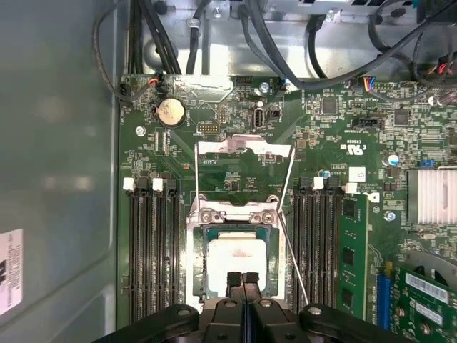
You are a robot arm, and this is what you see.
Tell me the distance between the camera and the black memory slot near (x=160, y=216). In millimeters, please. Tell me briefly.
Close to 213 mm.
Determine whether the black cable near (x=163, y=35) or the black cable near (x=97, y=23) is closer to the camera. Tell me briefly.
The black cable near (x=97, y=23) is closer to the camera.
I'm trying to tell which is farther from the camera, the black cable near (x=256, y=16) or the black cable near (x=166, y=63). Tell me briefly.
That would be the black cable near (x=166, y=63).
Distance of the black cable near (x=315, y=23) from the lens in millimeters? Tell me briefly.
Roughly 227 mm.
